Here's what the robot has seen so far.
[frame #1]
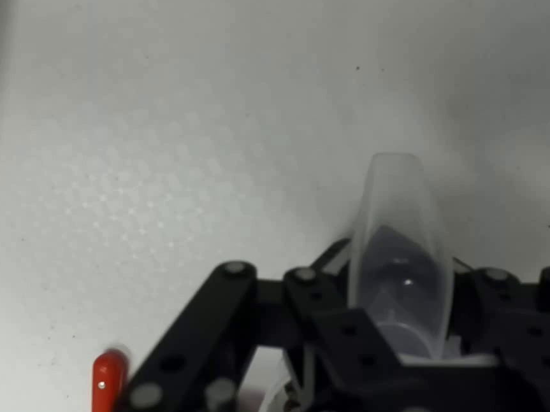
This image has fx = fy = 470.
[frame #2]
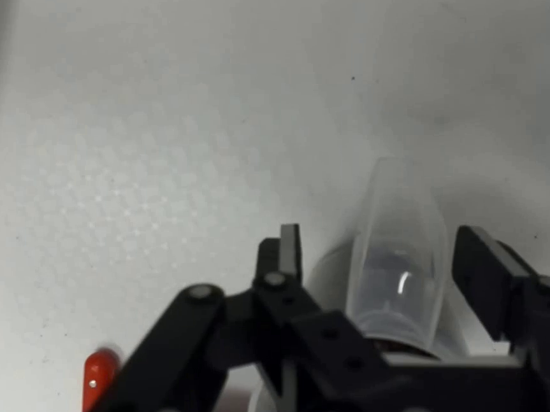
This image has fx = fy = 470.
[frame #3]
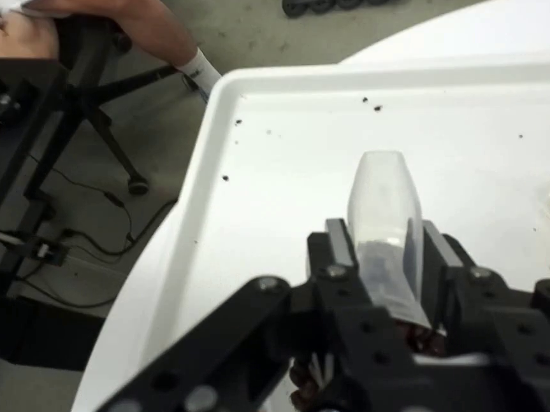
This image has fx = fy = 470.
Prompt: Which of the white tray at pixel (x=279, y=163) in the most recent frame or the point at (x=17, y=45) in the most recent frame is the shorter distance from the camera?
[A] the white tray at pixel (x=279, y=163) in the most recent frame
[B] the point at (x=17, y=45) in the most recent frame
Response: A

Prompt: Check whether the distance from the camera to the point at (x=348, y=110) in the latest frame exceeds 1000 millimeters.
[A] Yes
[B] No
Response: B

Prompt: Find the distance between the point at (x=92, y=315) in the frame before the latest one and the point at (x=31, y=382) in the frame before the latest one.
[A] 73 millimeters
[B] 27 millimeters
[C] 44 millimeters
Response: A

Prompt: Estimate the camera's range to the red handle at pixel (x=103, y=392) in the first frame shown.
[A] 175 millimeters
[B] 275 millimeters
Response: B

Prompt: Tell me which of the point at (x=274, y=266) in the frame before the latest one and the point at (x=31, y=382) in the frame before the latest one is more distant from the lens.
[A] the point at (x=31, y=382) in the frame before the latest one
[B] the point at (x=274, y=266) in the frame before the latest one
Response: A

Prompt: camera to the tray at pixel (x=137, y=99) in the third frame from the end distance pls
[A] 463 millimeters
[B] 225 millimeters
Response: B

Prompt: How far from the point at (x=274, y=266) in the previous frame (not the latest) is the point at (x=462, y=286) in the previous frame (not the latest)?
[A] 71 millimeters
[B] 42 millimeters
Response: A

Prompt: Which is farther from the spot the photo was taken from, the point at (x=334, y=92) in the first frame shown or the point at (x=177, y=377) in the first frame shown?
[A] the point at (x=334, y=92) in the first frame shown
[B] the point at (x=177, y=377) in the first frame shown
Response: A

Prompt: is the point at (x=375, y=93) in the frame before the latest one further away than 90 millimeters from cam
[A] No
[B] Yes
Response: B

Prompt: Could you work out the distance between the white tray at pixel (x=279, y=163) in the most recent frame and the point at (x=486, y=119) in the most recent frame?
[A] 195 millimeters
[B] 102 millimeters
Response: A

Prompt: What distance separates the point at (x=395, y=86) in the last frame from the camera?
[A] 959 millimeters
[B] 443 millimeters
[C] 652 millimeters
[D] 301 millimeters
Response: B

